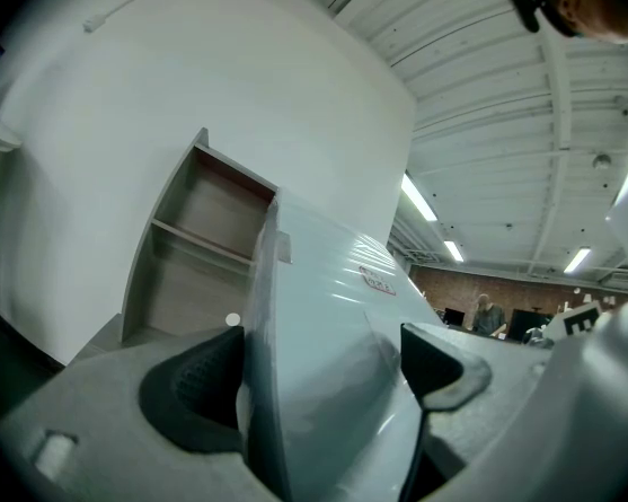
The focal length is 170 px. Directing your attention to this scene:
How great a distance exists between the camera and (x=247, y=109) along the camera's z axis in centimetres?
50.6

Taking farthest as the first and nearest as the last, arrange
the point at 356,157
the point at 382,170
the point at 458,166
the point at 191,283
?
the point at 458,166, the point at 382,170, the point at 356,157, the point at 191,283

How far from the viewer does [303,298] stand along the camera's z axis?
0.095 meters

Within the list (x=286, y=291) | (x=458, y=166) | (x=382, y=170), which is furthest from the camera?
(x=458, y=166)

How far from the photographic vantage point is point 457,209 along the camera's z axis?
7.626ft

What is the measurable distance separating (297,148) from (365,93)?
27.32 inches

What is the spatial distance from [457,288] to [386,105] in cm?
536.1

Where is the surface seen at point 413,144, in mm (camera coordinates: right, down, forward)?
(1189, -1300, 1665)

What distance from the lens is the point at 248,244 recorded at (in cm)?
56.8

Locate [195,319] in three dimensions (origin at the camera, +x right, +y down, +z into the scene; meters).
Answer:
(-0.398, 0.230, 0.494)

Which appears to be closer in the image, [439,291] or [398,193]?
[398,193]

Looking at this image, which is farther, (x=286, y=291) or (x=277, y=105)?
(x=277, y=105)

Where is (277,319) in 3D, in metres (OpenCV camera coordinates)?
(-0.017, 0.032, 0.077)

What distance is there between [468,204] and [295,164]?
2970 millimetres

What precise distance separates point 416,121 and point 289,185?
5.873ft

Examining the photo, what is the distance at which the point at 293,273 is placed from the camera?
0.338ft

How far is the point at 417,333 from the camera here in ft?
0.244

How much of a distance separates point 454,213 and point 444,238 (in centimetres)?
74.6

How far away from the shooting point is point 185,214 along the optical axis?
0.461 meters

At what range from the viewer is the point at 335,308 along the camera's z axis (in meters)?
0.100

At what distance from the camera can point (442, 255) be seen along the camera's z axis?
4.216 m

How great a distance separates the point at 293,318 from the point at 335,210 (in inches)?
27.46

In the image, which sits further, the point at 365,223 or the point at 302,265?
the point at 365,223
